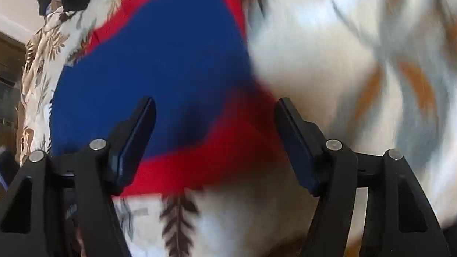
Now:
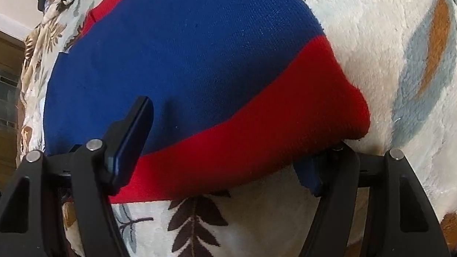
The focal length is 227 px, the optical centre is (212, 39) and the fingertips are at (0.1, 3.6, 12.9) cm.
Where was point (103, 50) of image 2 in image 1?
[105, 66]
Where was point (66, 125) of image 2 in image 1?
[73, 130]
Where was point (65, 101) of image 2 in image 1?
[69, 108]
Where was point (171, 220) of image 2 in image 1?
[161, 210]
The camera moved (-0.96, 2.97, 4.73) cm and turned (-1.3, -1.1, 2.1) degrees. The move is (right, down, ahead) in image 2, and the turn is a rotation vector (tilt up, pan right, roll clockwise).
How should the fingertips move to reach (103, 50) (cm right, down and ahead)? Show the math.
Same point in image 1: (105, 66)
Lens distortion: too large to triangulate
Depth ≈ 23.1 cm
Right of the camera ≈ -12.1 cm
Down from the camera ≈ 1.3 cm
Offset = (right, down, depth) − fingertips = (-12.1, 1.3, 23.1) − (0.1, 3.6, 12.9) = (-12.2, -2.3, 10.2) cm
If I closed now, would that point be between the fingertips? no
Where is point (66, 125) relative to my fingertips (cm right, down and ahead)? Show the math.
Same point in image 1: (73, 130)
Lens distortion: significant, but it mostly cancels in the depth
Without the rotation = (73, 130) rotated by (1.3, 1.1, -2.1) degrees = (83, 128)
Parallax in x = 83 − 66 = 17 px
Pixels from centre = 83 − 212 = -129 px
Depth = (focal length × move right − pixels from centre × move ahead) ÷ parallax = (227 × (-0.96) − (-129) × 4.73) ÷ 17 = (-217.92 − (-610.17)) ÷ 17 = 392.25 ÷ 17 = 23.1 cm
Right of the camera ≈ -18.7 cm
Down from the camera ≈ 11.0 cm
Offset = (right, down, depth) − fingertips = (-18.7, 11.0, 23.1) − (0.1, 3.6, 12.9) = (-18.8, 7.4, 10.2) cm
If I closed now, would that point be between the fingertips? no
